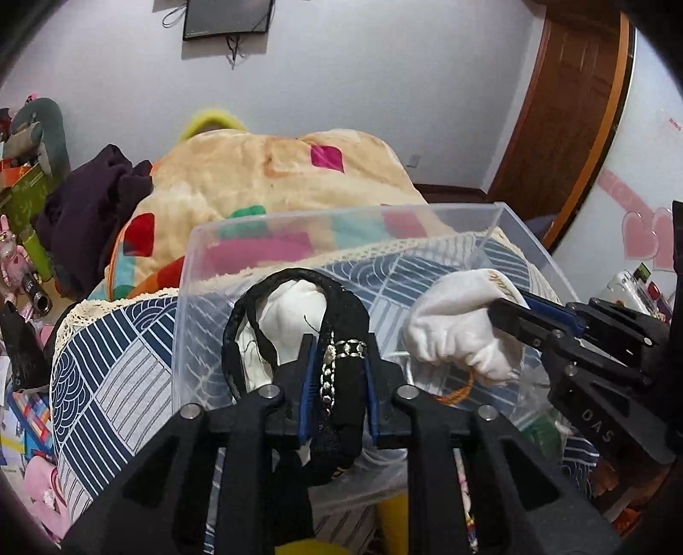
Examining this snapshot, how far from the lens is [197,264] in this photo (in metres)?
0.134

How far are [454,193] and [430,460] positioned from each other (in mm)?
2226

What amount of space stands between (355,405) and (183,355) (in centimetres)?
7.5

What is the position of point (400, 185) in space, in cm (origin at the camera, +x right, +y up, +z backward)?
(15.3, 23.6, -64.6)

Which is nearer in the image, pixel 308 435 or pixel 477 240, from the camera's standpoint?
pixel 308 435

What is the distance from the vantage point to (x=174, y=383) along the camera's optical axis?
85mm

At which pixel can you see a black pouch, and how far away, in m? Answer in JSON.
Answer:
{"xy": [341, 341], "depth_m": 0.109}

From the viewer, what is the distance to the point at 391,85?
1.169 metres

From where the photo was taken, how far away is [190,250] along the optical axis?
13.1cm

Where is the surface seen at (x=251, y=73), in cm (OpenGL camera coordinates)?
(-42.6, 96.0, -91.0)

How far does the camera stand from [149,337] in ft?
0.535

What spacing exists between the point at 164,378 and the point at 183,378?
0.281 ft

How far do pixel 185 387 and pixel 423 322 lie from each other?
0.451 feet

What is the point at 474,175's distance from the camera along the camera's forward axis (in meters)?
1.891

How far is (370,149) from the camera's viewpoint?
2.166 feet

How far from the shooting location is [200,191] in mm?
467

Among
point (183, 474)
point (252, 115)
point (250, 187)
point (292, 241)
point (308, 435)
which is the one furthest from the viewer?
point (252, 115)

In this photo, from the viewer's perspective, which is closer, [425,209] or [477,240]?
[425,209]
